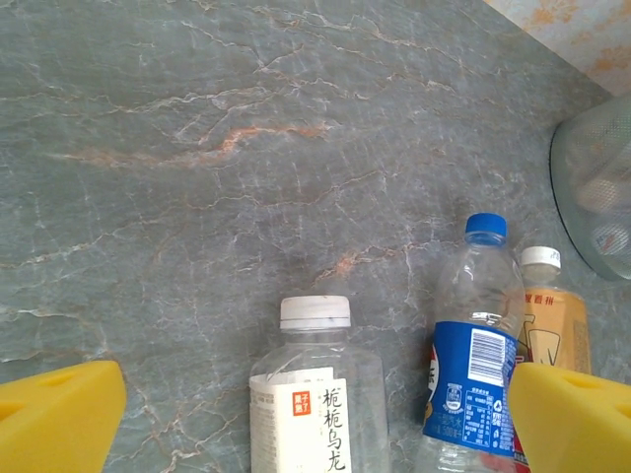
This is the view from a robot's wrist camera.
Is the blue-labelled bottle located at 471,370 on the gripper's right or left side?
That's right.
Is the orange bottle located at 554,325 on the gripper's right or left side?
That's right.
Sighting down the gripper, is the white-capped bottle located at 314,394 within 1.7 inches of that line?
No.
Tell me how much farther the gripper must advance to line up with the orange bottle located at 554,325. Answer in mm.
Close to 165 millimetres.
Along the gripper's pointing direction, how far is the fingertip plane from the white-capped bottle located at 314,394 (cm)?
Something like 6.9 centimetres.
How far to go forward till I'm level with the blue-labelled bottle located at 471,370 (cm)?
About 12.0 centimetres.
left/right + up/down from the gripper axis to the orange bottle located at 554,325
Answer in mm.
To center the orange bottle located at 554,325 on the tool axis, the gripper moves 180 millimetres to the right and 114 millimetres down.
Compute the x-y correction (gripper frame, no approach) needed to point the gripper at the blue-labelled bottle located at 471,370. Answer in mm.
Move 101 millimetres to the right and 115 millimetres down.
